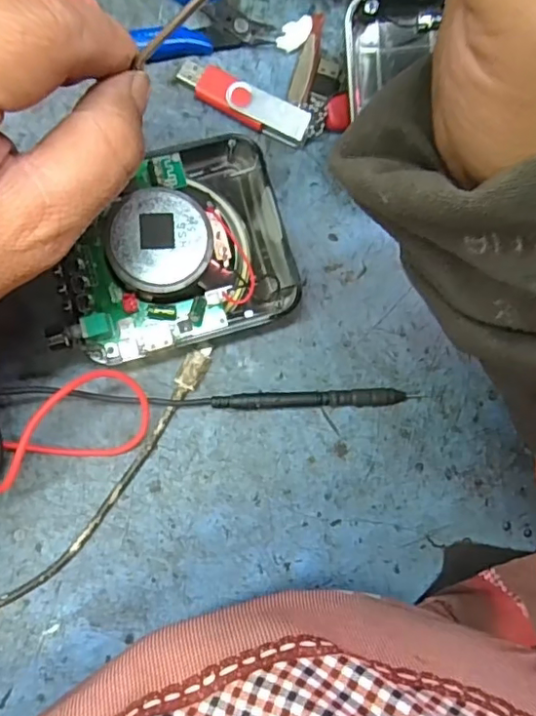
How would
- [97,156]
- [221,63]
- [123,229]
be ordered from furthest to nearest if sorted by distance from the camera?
[221,63] → [123,229] → [97,156]

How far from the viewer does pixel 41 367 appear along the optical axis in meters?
0.287

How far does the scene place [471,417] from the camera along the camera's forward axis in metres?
0.311

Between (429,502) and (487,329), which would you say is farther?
(429,502)

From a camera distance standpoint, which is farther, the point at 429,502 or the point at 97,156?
the point at 429,502

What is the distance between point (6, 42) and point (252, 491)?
0.715 ft

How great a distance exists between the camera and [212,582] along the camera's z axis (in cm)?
28.6

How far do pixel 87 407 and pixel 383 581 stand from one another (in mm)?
175

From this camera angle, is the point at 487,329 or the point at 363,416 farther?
the point at 363,416

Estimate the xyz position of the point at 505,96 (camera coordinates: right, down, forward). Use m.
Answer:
(0.049, -0.054, 0.119)

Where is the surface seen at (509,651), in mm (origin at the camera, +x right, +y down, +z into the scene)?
(96, 117, 229)

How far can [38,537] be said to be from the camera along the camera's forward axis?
27.8cm

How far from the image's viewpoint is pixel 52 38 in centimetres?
14.9

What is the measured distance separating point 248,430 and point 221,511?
4.3 centimetres

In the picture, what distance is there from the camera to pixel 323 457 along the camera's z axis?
0.982 ft

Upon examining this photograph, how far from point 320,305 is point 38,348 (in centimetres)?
14.6

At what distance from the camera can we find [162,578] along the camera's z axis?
0.283m

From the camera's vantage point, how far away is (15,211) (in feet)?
0.528

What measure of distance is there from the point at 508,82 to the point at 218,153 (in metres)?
0.207

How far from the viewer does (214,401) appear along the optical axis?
28.8 centimetres

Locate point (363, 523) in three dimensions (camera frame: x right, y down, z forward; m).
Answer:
(0.050, 0.086, 0.297)

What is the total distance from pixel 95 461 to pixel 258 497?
0.084 m

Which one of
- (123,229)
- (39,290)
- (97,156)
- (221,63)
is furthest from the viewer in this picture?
(221,63)
